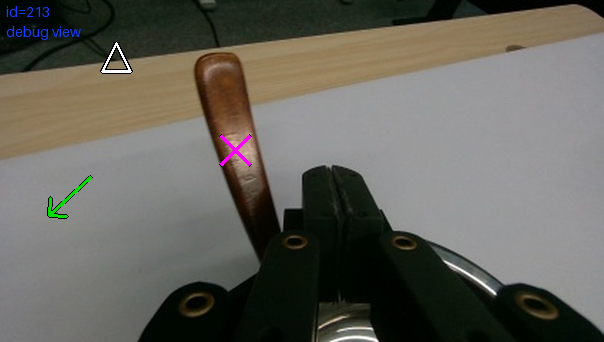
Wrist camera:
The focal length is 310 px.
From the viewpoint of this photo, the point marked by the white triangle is 1179 millimeters away.
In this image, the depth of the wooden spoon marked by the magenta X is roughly 86 millimeters.
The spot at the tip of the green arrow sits 153 millimeters from the camera.
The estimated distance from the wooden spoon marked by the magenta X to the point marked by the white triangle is 1366 millimeters.
